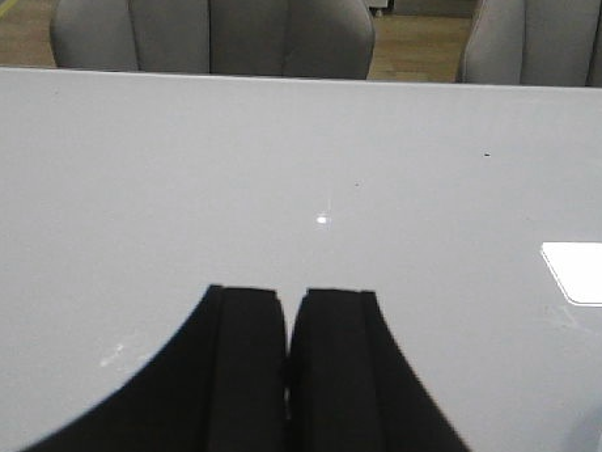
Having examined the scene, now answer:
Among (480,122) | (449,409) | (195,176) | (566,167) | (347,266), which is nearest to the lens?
(449,409)

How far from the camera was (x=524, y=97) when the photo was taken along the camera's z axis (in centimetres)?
82.6

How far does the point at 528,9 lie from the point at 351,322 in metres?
0.997

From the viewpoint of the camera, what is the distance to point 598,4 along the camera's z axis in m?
1.010

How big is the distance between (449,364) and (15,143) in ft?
1.579

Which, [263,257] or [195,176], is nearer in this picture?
[263,257]

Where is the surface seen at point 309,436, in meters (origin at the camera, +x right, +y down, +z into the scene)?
(0.001, 0.025, 0.080)

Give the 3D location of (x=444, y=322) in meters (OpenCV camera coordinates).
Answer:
(0.109, 0.073, 0.494)

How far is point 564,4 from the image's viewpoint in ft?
3.252

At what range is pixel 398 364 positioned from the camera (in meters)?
0.096

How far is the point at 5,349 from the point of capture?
1.464 ft

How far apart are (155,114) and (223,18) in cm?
40.4

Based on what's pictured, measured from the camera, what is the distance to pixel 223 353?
95mm

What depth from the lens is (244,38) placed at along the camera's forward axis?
1.071 meters

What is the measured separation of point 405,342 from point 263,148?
29.2 cm

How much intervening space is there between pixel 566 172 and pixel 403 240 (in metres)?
0.231

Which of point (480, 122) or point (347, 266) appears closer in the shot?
point (347, 266)

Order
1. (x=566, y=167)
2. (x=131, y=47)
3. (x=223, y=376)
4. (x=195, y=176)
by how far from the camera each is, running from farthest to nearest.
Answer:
(x=131, y=47)
(x=566, y=167)
(x=195, y=176)
(x=223, y=376)

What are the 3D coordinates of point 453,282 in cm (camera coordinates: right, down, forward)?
(12.5, 4.6, 53.1)

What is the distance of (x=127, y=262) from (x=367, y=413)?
46.4 cm

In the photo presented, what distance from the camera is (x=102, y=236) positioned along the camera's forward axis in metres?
0.549

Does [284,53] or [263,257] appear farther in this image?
[284,53]

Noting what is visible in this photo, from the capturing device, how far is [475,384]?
449 millimetres
